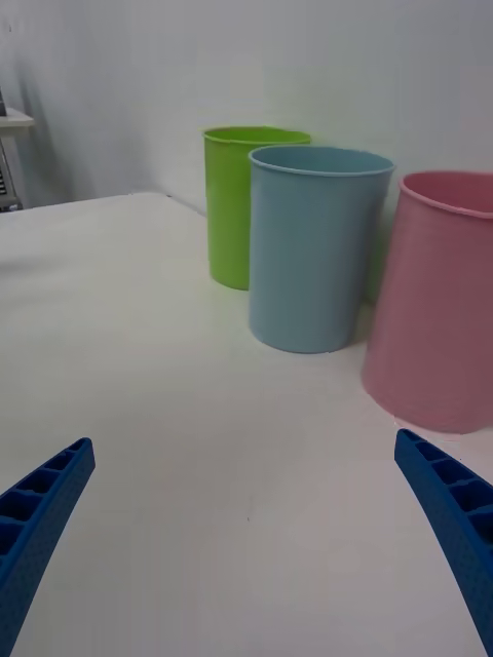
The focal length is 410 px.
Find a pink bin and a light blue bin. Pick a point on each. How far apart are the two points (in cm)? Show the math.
Pink bin: pixel (430, 345), depth ≈ 36.1 cm
Light blue bin: pixel (312, 227), depth ≈ 41.8 cm
Offset in the image plane ≈ 15.4 cm
Depth offset = 41.8 - 36.1 = 5.7 cm
Distance = sqrt(offset in the image plane^2 + depth offset^2) = sqrt(15.4^2 + 5.7^2) = 16.4 cm
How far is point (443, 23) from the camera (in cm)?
42.7
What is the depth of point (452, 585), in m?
0.28
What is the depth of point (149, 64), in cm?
91.7
